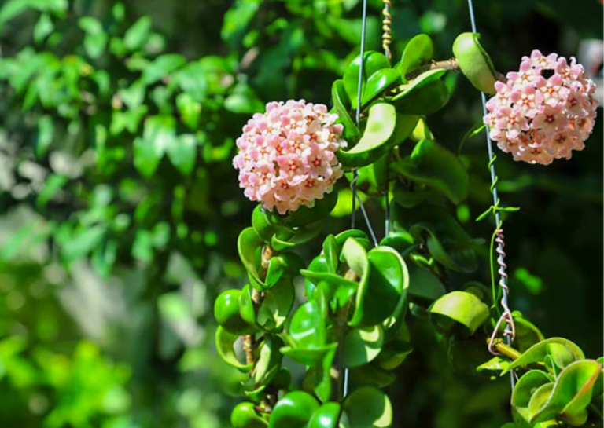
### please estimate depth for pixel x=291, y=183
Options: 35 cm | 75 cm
75 cm

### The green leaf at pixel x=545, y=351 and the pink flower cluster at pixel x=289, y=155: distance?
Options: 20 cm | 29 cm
20 cm

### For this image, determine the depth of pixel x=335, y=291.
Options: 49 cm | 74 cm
74 cm

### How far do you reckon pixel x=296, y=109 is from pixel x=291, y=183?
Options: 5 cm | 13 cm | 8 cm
5 cm

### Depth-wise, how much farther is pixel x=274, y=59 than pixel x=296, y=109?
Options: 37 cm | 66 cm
37 cm

